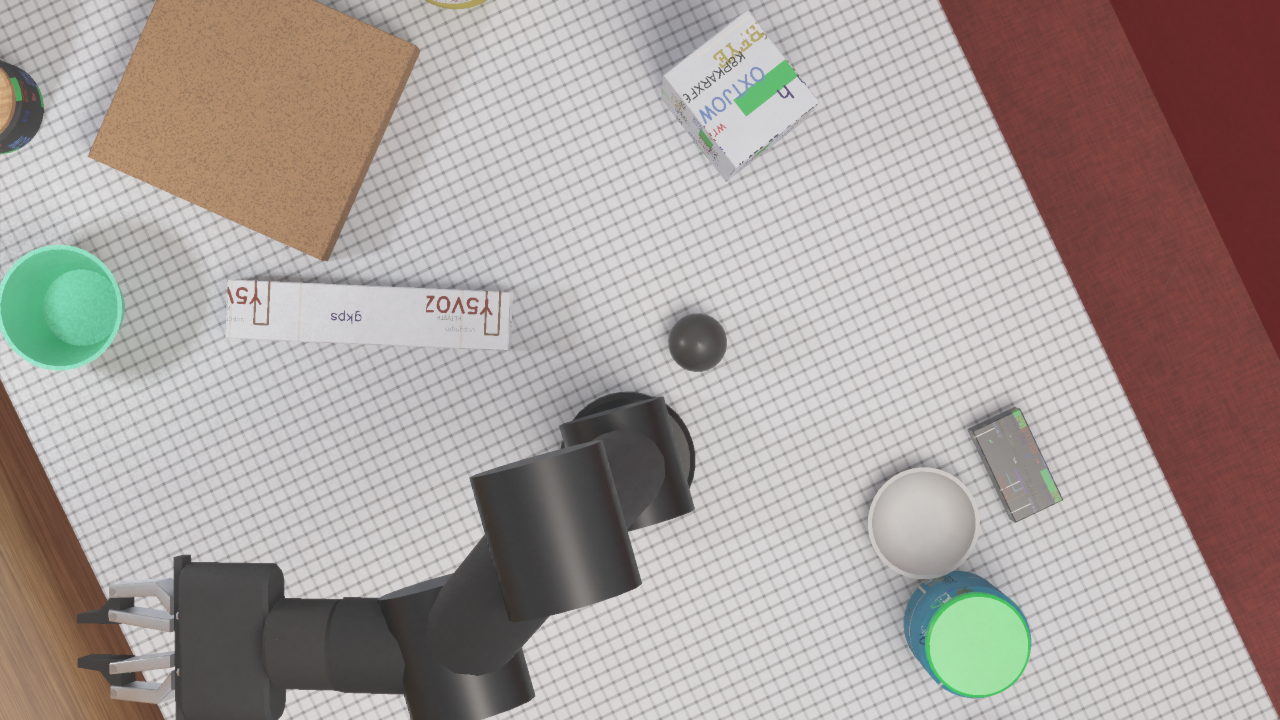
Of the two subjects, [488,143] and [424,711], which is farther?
[488,143]

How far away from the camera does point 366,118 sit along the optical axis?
197.3cm

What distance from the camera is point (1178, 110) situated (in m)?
2.625

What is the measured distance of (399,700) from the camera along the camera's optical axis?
202.4 cm

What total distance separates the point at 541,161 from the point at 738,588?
344mm

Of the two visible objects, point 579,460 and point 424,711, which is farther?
point 424,711

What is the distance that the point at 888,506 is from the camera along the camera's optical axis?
2.014 meters

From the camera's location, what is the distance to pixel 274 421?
202.0 cm

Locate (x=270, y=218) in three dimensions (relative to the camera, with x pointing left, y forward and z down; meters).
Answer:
(0.264, 1.974, -0.101)

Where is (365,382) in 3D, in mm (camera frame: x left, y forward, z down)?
(201, 2019, 16)

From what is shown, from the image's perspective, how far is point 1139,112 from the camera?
2.698 metres

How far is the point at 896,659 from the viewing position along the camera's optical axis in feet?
6.639

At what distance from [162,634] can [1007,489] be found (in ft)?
2.050

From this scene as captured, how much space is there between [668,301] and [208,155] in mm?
348

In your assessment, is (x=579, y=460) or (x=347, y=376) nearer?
(x=579, y=460)

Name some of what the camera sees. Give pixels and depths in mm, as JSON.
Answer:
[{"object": "box", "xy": [369, 315], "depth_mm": 1984}]

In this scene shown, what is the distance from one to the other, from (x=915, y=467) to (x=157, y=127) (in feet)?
1.971

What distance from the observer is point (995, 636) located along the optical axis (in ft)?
6.183
